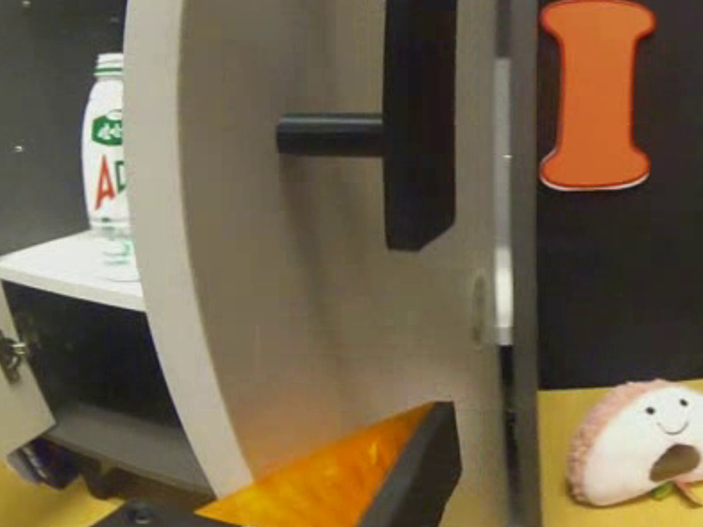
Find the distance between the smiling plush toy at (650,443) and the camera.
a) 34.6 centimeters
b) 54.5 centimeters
b
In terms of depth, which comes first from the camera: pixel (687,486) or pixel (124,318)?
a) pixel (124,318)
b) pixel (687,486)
b
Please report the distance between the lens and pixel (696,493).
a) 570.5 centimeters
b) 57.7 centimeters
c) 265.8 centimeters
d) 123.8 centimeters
b
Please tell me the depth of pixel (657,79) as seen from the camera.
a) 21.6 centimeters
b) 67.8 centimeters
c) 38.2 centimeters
b
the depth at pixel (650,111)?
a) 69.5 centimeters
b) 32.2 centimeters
a
